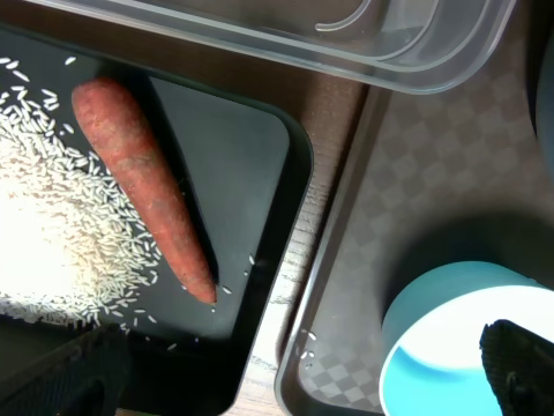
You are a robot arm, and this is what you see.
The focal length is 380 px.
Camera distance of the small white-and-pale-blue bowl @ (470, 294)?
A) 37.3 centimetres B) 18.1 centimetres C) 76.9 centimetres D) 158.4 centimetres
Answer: B
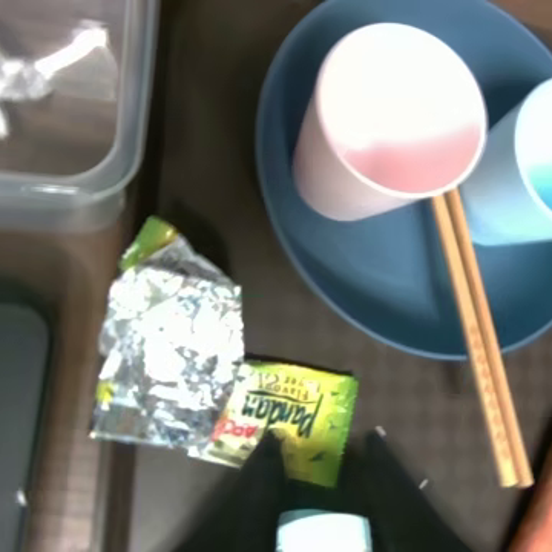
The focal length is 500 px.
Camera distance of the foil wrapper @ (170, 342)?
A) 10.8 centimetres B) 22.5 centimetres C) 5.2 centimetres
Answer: B
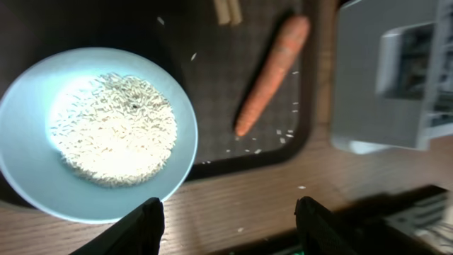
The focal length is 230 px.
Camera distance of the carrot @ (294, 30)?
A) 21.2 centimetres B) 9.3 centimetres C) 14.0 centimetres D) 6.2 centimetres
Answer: A
